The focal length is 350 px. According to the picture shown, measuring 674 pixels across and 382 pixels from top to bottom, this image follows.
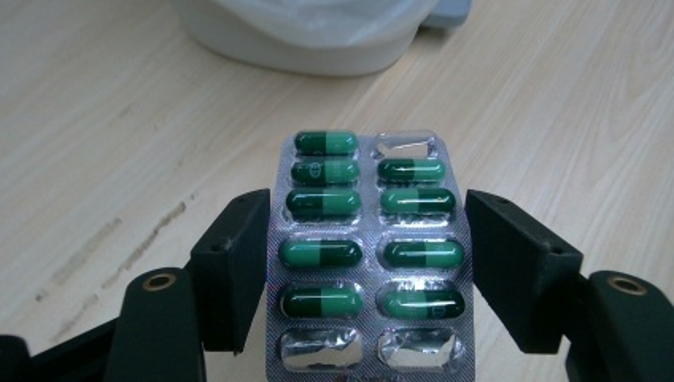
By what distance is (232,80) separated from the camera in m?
0.239

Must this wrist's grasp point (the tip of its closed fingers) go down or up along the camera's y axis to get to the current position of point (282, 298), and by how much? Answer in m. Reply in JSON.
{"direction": "down", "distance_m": 0.018}

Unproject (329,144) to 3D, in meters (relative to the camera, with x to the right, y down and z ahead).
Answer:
(-0.002, -0.013, 0.098)

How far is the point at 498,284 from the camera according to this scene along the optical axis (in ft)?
0.270

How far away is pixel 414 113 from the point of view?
234 mm

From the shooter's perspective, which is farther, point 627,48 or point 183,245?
point 627,48

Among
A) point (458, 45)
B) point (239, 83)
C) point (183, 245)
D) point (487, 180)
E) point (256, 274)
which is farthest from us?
point (458, 45)

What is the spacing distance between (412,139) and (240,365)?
5.65 inches

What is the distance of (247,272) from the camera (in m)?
0.075

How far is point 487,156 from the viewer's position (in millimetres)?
222

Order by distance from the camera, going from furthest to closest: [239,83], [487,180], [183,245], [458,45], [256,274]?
1. [458,45]
2. [239,83]
3. [487,180]
4. [183,245]
5. [256,274]

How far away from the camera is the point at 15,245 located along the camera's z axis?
0.193m

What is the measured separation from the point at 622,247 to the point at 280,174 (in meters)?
0.212

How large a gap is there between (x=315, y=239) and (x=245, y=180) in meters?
0.135

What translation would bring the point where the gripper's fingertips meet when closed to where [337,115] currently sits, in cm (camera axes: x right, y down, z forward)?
(-0.9, -5.8, 11.7)

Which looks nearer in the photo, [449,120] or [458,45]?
[449,120]

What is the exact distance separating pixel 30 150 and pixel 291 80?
6.77 inches

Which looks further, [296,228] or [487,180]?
[487,180]

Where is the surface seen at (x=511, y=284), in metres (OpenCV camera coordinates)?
(0.039, 0.021, 0.077)

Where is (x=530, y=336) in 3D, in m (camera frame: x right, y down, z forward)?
(0.041, 0.031, 0.072)

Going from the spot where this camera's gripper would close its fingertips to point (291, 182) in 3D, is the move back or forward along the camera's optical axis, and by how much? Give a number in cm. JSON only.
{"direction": "back", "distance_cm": 2.0}

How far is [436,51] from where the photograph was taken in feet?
0.839

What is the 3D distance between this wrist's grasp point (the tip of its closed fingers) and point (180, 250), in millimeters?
129

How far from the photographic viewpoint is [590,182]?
215 mm

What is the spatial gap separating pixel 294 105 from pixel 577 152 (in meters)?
0.188

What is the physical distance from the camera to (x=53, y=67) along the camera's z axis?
24.4 cm

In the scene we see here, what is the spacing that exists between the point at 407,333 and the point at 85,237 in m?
0.197
